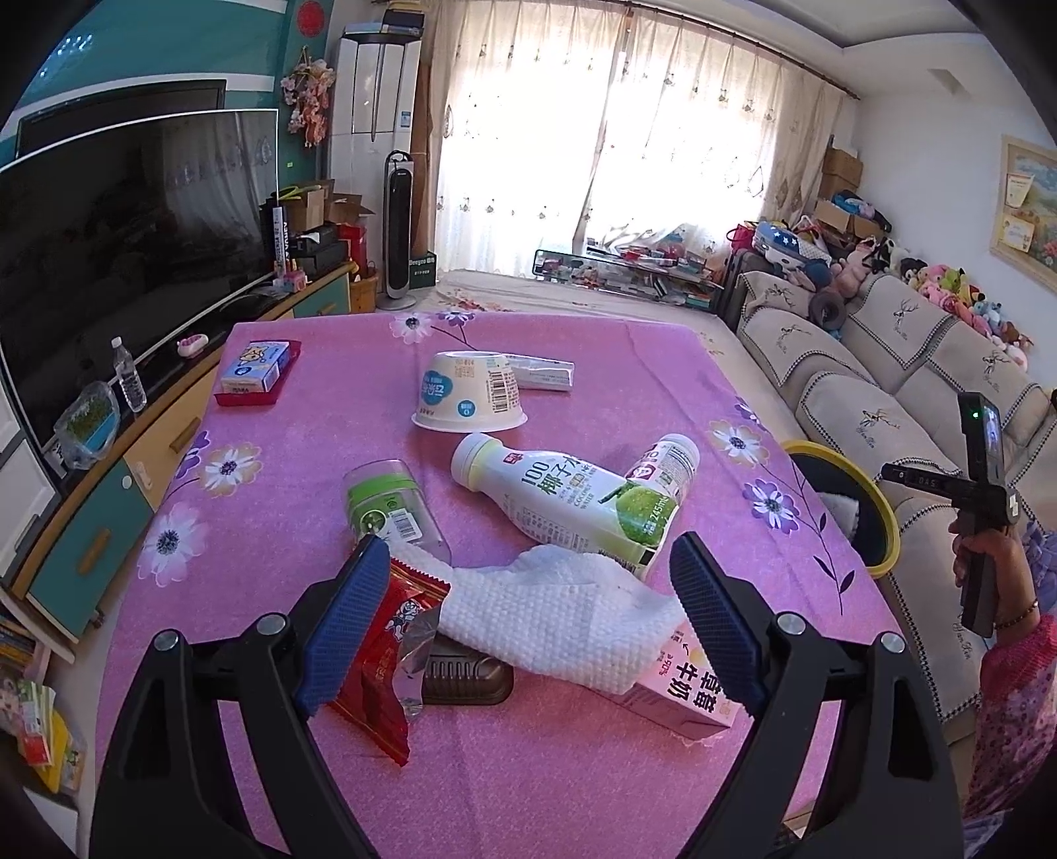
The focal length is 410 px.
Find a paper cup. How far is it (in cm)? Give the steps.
Location: (468, 392)
Edge pixels: (419, 392), (518, 392)
Span in pixels = 518 − 419 = 99 px
True span ≈ 7.5 cm
Depth = focal length × true span ÷ span in pixels = 410 × 7.5 ÷ 99 = 31.1 cm
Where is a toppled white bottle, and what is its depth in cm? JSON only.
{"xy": [567, 502], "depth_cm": 23.0}
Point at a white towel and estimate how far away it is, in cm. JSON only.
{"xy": [559, 612], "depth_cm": 17.7}
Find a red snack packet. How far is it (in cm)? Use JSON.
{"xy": [380, 696], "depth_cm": 13.2}
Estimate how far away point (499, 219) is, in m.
2.541
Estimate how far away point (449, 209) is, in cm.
248.8
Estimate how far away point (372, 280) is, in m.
2.097
